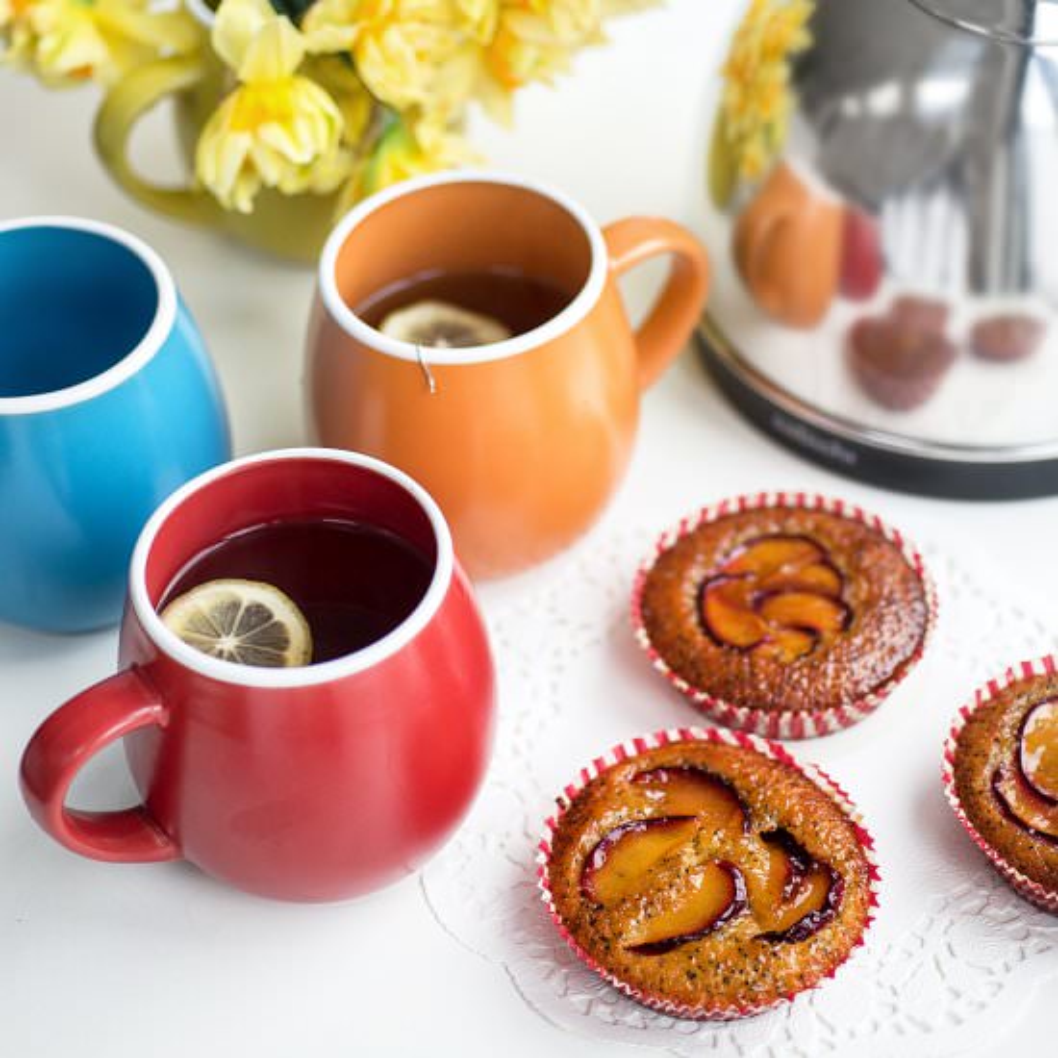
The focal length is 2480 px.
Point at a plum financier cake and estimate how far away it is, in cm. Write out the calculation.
Pixel: (706, 872)
Edges: (541, 845), (872, 899)
Size in pixels = sqrt((872 - 541)^2 + (899 - 845)^2) = 335 px
Real size: about 8.3 cm
Depth = focal length * real size / size in pixels = 2480 * 8.3 / 335 = 61.4 cm
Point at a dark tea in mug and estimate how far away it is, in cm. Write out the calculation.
Pixel: (322, 578)
Edges: (193, 558), (424, 593)
Size in pixels = sqrt((424 - 193)^2 + (593 - 558)^2) = 234 px
Real size: about 5.8 cm
Depth = focal length * real size / size in pixels = 2480 * 5.8 / 234 = 61.5 cm
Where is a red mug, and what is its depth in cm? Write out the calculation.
Pixel: (283, 730)
Edges: (91, 856), (453, 560)
Size in pixels = sqrt((453 - 91)^2 + (856 - 560)^2) = 468 px
Real size: about 11.0 cm
Depth = focal length * real size / size in pixels = 2480 * 11.0 / 468 = 58.3 cm
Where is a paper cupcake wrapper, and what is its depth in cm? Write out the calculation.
Pixel: (722, 739)
Edges: (541, 897), (860, 820)
Size in pixels = sqrt((860 - 541)^2 + (897 - 820)^2) = 328 px
Real size: about 8.5 cm
Depth = focal length * real size / size in pixels = 2480 * 8.5 / 328 = 64.3 cm
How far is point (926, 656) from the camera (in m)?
0.673
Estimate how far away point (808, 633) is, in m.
0.664
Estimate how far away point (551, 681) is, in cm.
68.1
